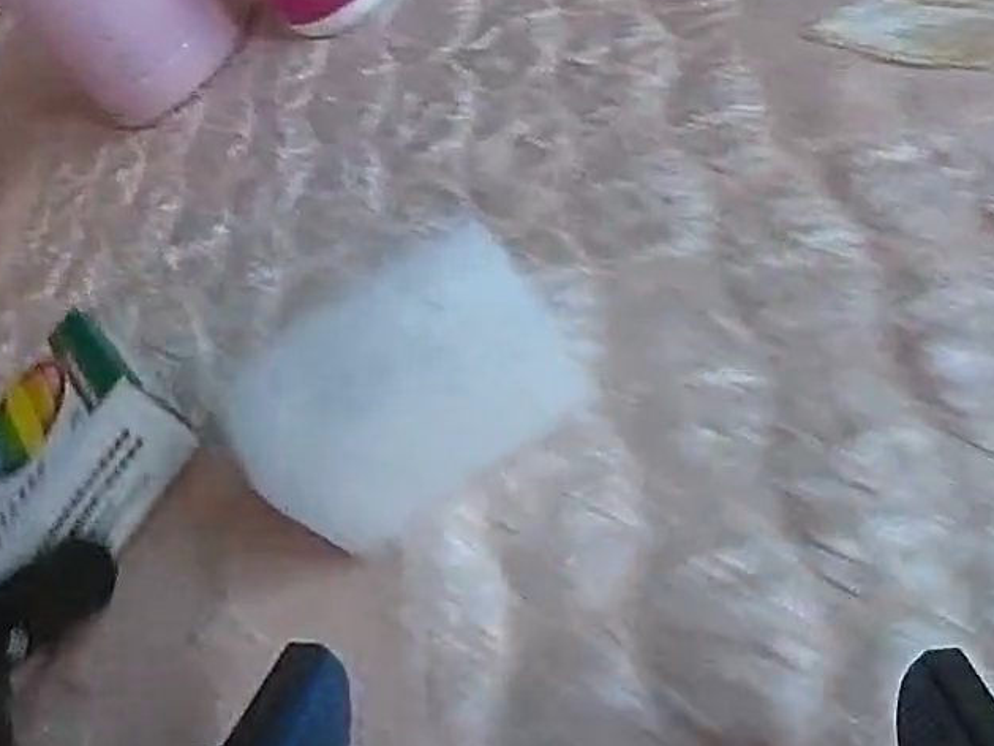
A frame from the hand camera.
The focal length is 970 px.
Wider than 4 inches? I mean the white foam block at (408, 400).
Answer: no
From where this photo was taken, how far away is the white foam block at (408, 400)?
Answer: 0.16 metres
